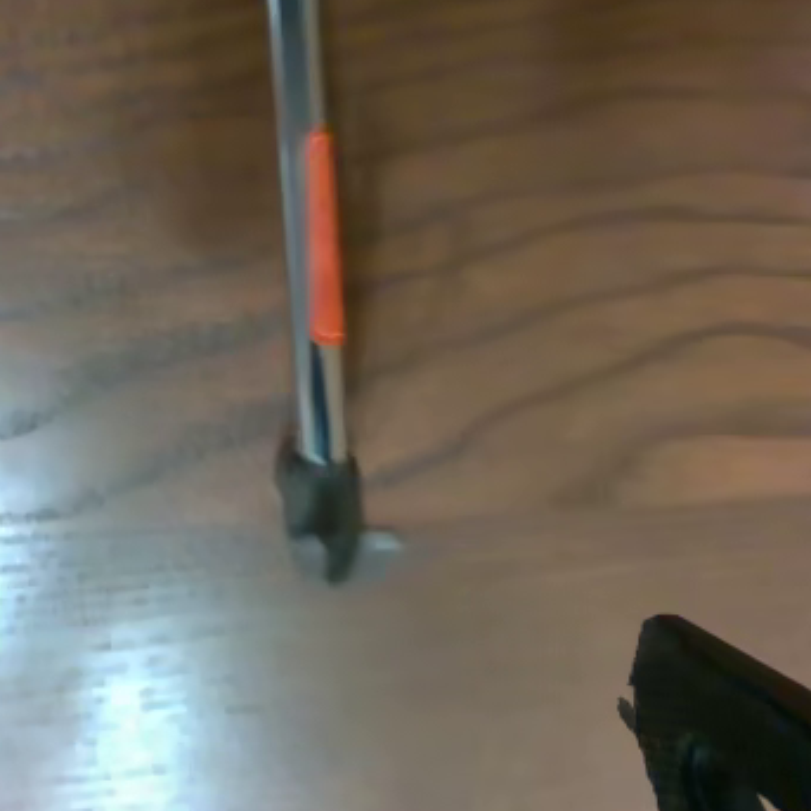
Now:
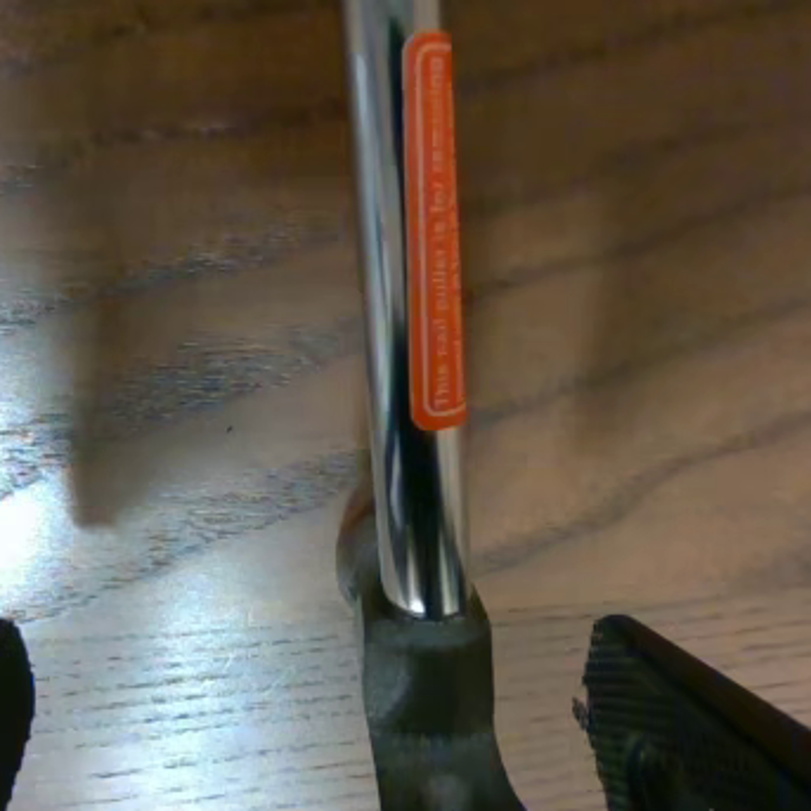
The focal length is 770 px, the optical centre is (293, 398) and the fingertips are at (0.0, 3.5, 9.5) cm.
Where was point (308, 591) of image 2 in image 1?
[253, 499]
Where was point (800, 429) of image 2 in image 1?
[580, 388]
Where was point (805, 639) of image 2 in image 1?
[606, 545]
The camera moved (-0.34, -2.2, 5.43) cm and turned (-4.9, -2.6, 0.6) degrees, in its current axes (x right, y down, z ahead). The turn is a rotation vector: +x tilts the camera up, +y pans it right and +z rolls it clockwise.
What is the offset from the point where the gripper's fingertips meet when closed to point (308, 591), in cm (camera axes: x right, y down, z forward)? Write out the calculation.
In image 1: (253, 499)
Lens distortion: small
With the camera's turn undone = (253, 499) rotated by (4.9, 2.6, -0.6) degrees = (289, 433)
Shift in y = 433 − 591 = -158 px
Pixels from centre = 433 − 398 = 35 px
Depth = (focal length × move down − pixels from centre × move ahead) / shift = (770 × (-2.2) − 35 × 5.43) / (-158) = (-1694 − 190.05) / (-158) = -1884.05 / (-158) = 11.9 cm
Right of the camera = (x − centre x) × depth / focal length = (308 − 293) × 11.9 / 770 = 0.2 cm
Down from the camera = (y − centre y) × depth / focal length = (591 − 398) × 11.9 / 770 = 3.0 cm
From the fingertips = (right, down, depth) − fingertips = (0.2, 3.0, 11.9) − (0.0, 3.5, 9.5) = (0.2, -0.5, 2.4) cm
Between the fingers? no
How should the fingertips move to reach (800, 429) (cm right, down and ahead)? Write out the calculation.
In image 1: (580, 388)
Lens distortion: small
With the camera's turn undone = (580, 388) rotated by (4.9, 2.6, -0.6) degrees = (622, 318)
Shift in x = 622 − 800 = -178 px
Pixels from centre = 622 − 293 = 329 px
Depth = (focal length × move right − pixels from centre × move ahead) / shift = (770 × (-0.34) − 329 × 5.43) / (-178) = (-261.8 − 1786.47) / (-178) = -2048.27 / (-178) = 11.5 cm
Right of the camera = (x − centre x) × depth / focal length = (800 − 293) × 11.5 / 770 = 7.6 cm
Down from the camera = (y − centre y) × depth / focal length = (429 − 398) × 11.5 / 770 = 0.5 cm
From the fingertips = (right, down, depth) − fingertips = (7.6, 0.5, 11.5) − (0.0, 3.5, 9.5) = (7.6, -3.0, 2.0) cm
Between the fingers? no
